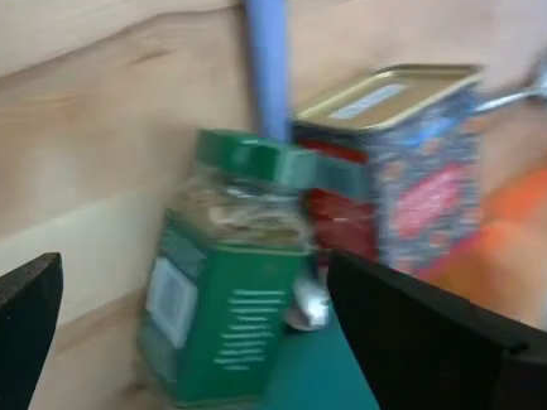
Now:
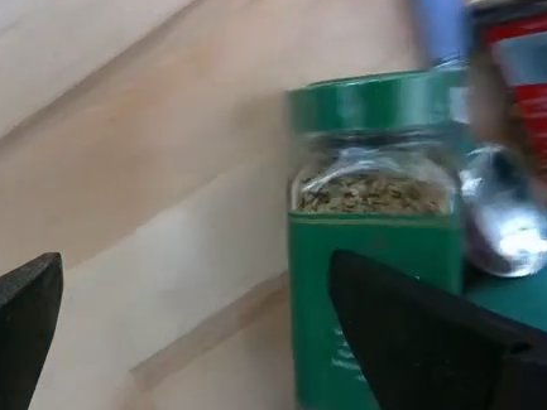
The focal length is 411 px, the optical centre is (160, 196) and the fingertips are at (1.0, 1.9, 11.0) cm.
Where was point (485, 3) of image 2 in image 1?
[303, 121]
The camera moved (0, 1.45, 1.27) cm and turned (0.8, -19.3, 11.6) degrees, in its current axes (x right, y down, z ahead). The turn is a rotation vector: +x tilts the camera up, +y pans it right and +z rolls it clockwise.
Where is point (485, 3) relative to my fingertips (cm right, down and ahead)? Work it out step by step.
In image 1: (303, 121)
Lens distortion: small
Without the rotation = (303, 121) rotated by (-0.8, 19.3, -11.6) degrees = (462, 65)
Shift in y = 65 - 3 = 62 px
Pixels from centre = 65 - 196 = -131 px
Depth = (focal length * move down - pixels from centre * move ahead) / shift = (411 * 1.45 - (-131) * 1.27) / 62 = (595.95 - (-166.37)) / 62 = 762.32 / 62 = 12.3 cm
Right of the camera: about 9.9 cm
Down from the camera: about -5.9 cm
Offset = (right, down, depth) - fingertips = (9.9, -5.9, 12.3) - (1.0, 1.9, 11.0) = (8.9, -7.8, 1.3) cm
Between the fingers? no
